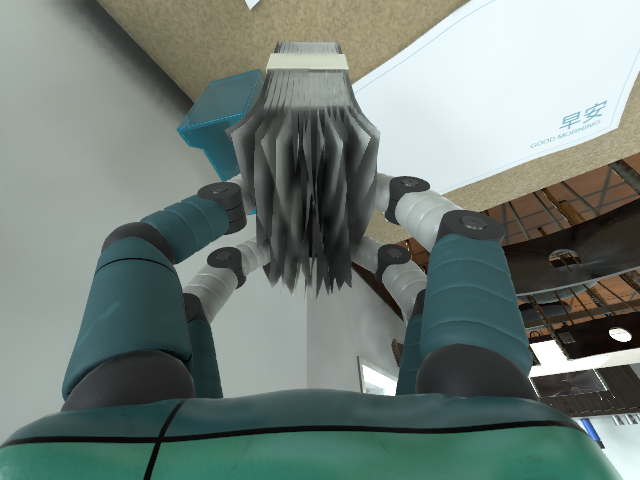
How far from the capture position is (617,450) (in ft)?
9.13

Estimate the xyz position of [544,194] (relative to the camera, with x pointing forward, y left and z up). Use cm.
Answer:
(146.5, -128.5, 26.0)

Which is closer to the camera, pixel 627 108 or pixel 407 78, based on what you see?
pixel 407 78

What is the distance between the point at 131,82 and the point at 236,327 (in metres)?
0.32

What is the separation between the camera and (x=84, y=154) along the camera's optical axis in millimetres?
228

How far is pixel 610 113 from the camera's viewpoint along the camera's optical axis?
36.3 cm

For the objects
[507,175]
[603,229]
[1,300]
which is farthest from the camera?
[603,229]

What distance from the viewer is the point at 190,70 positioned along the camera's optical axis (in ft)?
1.02

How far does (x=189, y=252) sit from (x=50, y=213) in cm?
19.2

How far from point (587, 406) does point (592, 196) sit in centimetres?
275.2

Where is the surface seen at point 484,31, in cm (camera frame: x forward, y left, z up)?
(28.8, -18.5, 23.4)

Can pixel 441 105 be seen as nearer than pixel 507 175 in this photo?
Yes

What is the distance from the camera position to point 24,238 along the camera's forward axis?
0.17 m

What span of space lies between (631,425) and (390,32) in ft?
15.68

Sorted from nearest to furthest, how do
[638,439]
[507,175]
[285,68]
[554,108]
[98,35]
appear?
[285,68] → [98,35] → [554,108] → [507,175] → [638,439]

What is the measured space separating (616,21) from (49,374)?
2.006 ft

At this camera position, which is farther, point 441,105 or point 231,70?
point 441,105

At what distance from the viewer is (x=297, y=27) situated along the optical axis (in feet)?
0.93

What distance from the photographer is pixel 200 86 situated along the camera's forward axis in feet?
1.06

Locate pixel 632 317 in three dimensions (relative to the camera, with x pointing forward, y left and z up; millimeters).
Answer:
(950, -1160, -288)

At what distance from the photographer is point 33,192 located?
0.19m

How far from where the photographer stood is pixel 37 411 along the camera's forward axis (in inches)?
5.99

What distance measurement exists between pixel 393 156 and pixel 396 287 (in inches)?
13.35
